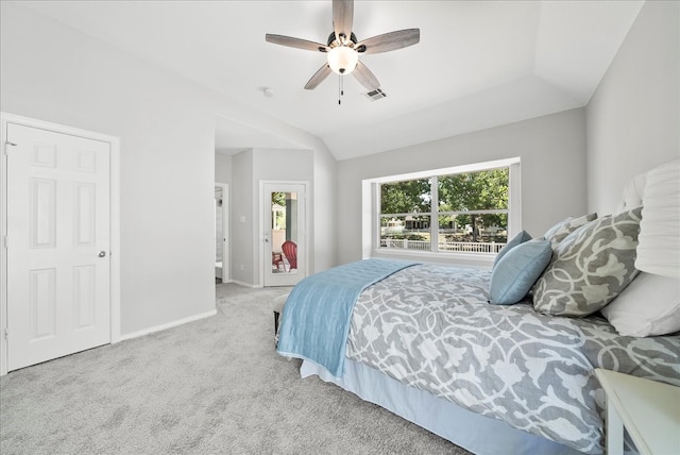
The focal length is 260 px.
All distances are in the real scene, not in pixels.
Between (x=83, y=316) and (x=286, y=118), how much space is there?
338 cm

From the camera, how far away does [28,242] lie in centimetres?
208

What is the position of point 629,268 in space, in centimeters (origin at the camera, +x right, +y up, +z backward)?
(115, -16, -103)

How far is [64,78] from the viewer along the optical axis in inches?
88.2

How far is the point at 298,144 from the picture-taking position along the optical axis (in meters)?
4.50

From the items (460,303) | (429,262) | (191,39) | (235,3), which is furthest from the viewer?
(429,262)

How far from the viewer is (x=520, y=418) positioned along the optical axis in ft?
3.41

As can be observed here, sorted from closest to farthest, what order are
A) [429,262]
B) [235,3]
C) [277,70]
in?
[235,3] < [277,70] < [429,262]

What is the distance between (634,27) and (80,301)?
15.5 ft

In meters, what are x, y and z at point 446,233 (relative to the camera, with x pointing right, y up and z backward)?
(1.81, -0.10, -4.39)

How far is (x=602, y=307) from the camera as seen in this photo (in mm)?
1141

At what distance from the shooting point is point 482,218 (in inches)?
160

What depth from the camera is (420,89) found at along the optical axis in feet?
10.3

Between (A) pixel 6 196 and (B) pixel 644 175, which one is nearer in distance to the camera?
(B) pixel 644 175

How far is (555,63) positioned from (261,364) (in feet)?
12.3

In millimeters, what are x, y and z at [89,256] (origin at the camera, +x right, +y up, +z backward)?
(-2288, -267, -2371)

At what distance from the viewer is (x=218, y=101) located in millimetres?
3320

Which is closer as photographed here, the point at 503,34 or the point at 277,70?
the point at 503,34

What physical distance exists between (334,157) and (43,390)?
15.5 ft

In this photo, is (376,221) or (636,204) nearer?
(636,204)

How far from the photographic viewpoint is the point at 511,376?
106 cm

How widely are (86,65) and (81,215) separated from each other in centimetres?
137

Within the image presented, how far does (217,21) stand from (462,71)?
2.40 meters
